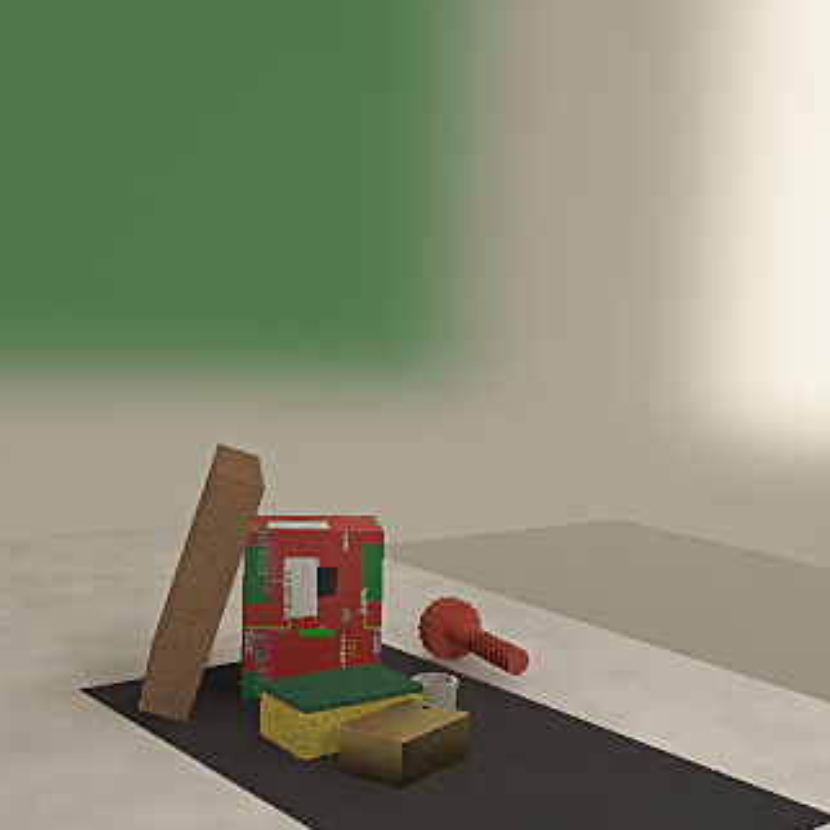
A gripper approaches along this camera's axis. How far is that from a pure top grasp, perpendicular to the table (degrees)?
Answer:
Approx. 84°.
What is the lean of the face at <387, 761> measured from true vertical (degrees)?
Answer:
Approx. 0°.
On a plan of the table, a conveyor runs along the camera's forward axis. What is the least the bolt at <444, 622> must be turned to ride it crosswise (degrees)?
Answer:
Approx. 63°.
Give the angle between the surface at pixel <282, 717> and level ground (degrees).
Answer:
Approx. 89°.
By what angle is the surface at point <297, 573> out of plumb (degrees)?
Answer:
Approx. 0°.
